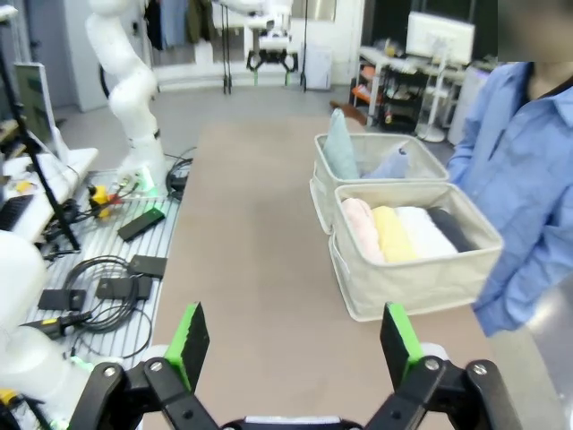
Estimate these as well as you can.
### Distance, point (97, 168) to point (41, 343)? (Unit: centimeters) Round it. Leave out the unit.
267

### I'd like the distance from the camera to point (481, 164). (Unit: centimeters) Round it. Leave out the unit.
68

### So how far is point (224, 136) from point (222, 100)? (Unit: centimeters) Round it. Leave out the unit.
292

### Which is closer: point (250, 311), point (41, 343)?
point (41, 343)

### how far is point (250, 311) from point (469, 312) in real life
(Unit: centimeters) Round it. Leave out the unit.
42

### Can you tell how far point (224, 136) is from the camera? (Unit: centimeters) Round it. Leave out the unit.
108

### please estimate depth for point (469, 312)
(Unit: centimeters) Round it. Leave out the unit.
55

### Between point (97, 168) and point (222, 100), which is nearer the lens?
point (97, 168)

